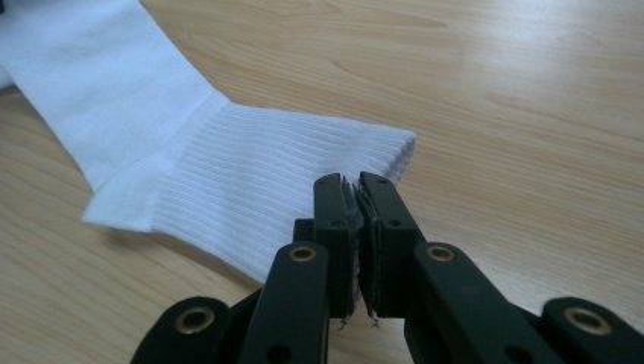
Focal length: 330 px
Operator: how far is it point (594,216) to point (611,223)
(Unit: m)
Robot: 0.006 m.
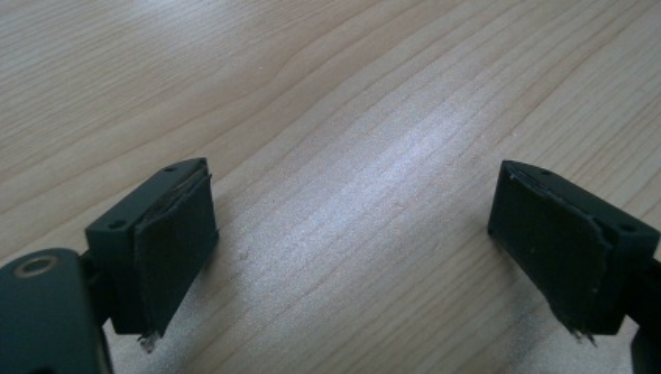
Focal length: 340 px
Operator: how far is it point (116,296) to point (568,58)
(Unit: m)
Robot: 0.170 m.
